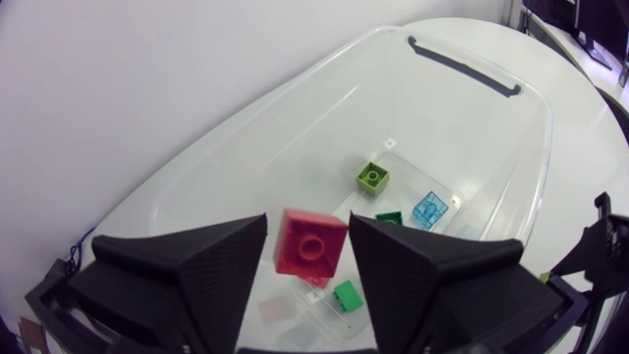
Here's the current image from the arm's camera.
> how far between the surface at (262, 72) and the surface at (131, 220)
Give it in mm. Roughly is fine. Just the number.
428
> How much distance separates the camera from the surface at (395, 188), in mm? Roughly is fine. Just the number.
290
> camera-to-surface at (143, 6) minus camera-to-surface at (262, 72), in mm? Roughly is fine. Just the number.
-225
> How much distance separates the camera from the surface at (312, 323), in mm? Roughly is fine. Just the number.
228
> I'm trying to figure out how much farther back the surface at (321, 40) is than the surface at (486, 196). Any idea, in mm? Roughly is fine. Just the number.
198
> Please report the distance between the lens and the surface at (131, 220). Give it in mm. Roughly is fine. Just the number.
367
